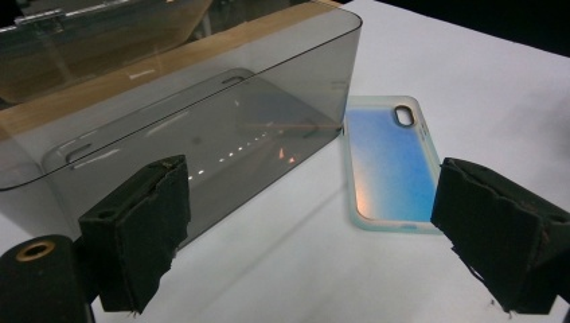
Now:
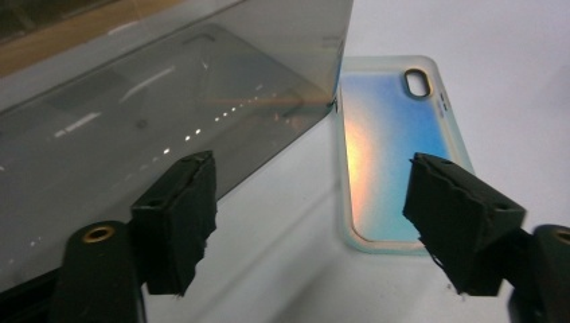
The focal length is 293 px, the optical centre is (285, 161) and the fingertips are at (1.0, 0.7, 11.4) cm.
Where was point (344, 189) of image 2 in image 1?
[350, 188]
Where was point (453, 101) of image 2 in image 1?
[431, 129]
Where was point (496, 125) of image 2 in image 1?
[464, 147]
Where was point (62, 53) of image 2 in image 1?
[132, 88]
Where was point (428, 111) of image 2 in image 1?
[412, 135]
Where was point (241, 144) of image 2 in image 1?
[272, 157]
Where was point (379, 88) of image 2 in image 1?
[376, 118]
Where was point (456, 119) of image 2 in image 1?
[433, 141]
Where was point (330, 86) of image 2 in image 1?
[338, 117]
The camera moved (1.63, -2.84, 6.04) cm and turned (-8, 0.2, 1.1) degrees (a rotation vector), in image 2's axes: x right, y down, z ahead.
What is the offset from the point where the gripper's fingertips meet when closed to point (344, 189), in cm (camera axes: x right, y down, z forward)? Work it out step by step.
In image 1: (350, 188)
Lens distortion: small
Without the rotation = (350, 188) rotated by (8, -0.2, -1.1) degrees = (349, 146)
Disparity in y = 146 - 189 = -43 px
Pixels from centre = 146 - 161 = -15 px
Depth = (focal length * move down - pixels from centre * move ahead) / disparity = (293 * (-2.84) - (-15) * 6.04) / (-43) = (-832.12 - (-90.6)) / (-43) = -741.52 / (-43) = 17.2 cm
Right of the camera = (x - centre x) * depth / focal length = (344 - 285) * 17.2 / 293 = 3.5 cm
Down from the camera = (y - centre y) * depth / focal length = (189 - 161) * 17.2 / 293 = 1.6 cm
From the fingertips = (right, down, depth) - fingertips = (3.5, 1.6, 17.2) - (1.0, 0.7, 11.4) = (2.5, 0.9, 5.8) cm
If I closed now, would that point be between the fingertips? no
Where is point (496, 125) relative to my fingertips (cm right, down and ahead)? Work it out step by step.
In image 1: (464, 147)
Lens distortion: small
Without the rotation = (464, 147) rotated by (8, -0.2, -1.1) degrees = (465, 102)
Disparity in x = 465 - 496 = -31 px
Pixels from centre = 465 - 285 = 180 px
Depth = (focal length * move right - pixels from centre * move ahead) / disparity = (293 * 1.63 - 180 * 6.04) / (-31) = (477.59 - 1087.2) / (-31) = -609.61 / (-31) = 19.7 cm
Right of the camera ~ 14.4 cm
Down from the camera ~ -2.5 cm
From the fingertips = (right, down, depth) - fingertips = (14.4, -2.5, 19.7) - (1.0, 0.7, 11.4) = (13.4, -3.2, 8.3) cm
If I closed now, would that point be between the fingertips? no
